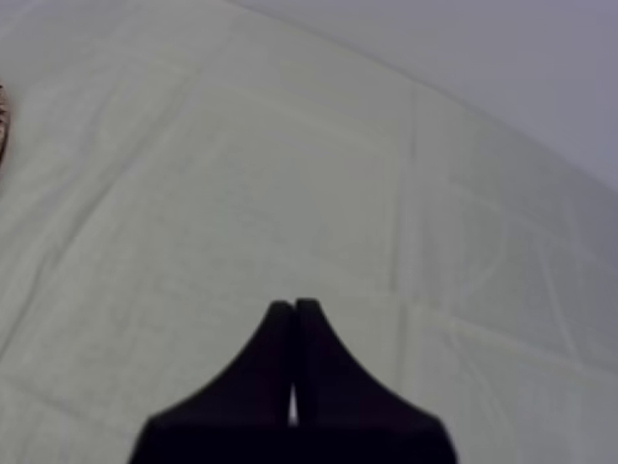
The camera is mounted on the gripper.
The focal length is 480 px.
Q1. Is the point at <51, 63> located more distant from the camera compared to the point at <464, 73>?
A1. no

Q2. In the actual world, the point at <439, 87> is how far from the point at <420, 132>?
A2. 122mm

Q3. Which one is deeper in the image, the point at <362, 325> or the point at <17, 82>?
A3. the point at <17, 82>

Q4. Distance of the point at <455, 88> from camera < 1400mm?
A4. yes

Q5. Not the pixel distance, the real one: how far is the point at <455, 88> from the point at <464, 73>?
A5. 24mm

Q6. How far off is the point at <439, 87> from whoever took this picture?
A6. 596mm

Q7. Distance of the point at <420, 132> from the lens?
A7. 518mm

